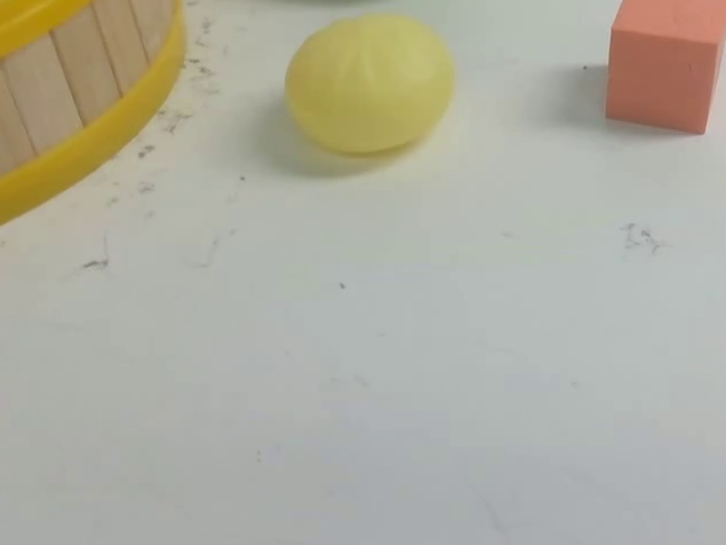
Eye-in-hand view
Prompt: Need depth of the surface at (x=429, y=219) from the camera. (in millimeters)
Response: 314 mm

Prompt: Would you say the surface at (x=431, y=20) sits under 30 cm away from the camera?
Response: No

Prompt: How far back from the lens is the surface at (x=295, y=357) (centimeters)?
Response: 28.1 cm

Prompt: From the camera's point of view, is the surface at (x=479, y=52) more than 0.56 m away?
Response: No

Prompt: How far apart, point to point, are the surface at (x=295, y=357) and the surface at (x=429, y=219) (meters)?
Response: 0.063 m

